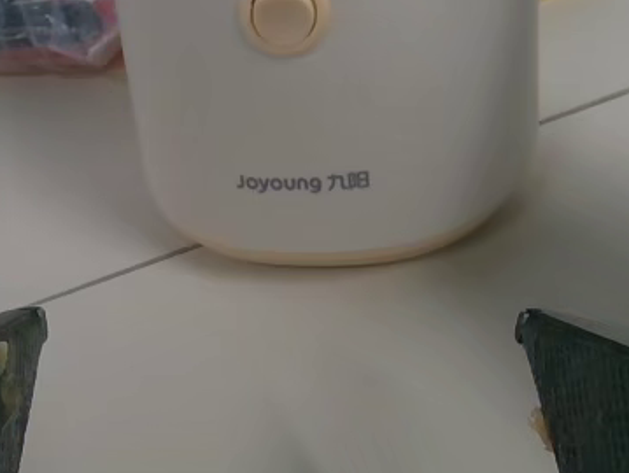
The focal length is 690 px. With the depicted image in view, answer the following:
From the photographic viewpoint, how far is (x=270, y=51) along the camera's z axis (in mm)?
182

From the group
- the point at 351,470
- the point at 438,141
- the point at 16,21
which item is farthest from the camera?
the point at 16,21

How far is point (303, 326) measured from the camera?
197 millimetres

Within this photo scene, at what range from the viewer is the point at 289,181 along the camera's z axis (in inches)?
7.98

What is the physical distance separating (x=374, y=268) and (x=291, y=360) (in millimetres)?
45

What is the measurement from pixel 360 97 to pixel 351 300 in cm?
5.7

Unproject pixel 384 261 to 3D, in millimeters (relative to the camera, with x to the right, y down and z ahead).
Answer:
(21, 8, 217)

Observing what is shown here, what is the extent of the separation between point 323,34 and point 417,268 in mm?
76

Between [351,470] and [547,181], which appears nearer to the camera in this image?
[351,470]

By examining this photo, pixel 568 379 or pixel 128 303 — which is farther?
pixel 128 303

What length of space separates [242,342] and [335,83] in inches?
2.94

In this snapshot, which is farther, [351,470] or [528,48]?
[528,48]

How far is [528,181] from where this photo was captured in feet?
0.803

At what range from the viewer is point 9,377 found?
84mm

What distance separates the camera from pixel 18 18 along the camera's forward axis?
0.363m

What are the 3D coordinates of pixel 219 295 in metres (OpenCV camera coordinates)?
(-0.030, 0.018, 0.212)

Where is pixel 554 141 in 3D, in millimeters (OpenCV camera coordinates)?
(84, -34, 264)

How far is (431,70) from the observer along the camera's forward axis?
0.189m

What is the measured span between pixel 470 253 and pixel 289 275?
0.055 m

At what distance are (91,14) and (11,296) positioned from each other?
182mm

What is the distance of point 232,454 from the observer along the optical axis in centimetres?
16.1

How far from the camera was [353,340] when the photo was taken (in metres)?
0.191

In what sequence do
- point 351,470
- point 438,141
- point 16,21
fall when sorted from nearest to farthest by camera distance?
1. point 351,470
2. point 438,141
3. point 16,21
